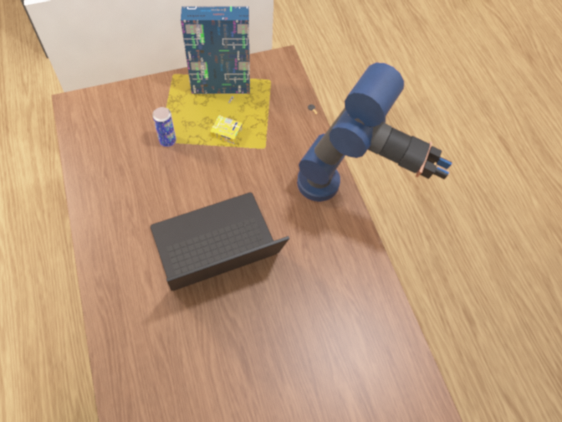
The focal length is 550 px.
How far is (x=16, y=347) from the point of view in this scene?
219.6 cm

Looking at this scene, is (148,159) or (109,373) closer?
(109,373)

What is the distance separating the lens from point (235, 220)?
1.570 metres

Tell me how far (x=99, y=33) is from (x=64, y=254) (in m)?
0.992

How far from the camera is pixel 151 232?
60.75 inches

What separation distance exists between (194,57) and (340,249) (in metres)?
0.733

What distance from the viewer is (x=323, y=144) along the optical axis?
1439 mm

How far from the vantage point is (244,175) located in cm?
166.1

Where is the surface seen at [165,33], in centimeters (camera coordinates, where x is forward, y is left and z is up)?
(206.1, 43.9, 67.4)

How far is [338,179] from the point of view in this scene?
162.6 cm

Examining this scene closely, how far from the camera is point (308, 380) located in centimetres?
137.1

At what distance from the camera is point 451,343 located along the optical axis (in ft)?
7.486

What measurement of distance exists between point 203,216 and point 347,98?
580 millimetres

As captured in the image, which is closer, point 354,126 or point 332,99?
point 354,126

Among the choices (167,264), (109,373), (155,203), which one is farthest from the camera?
(155,203)

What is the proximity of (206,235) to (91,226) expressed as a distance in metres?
0.333

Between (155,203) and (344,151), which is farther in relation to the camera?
(155,203)

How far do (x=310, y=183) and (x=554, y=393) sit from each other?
1.413m

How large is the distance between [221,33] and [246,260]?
0.670m

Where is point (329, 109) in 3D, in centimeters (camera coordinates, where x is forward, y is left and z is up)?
(286.6, -25.1, 53.2)

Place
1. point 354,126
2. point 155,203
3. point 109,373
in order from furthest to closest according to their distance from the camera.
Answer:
point 155,203, point 109,373, point 354,126

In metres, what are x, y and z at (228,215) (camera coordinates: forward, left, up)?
(1.578, 0.151, -0.013)

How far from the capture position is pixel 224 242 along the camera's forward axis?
1.534 meters
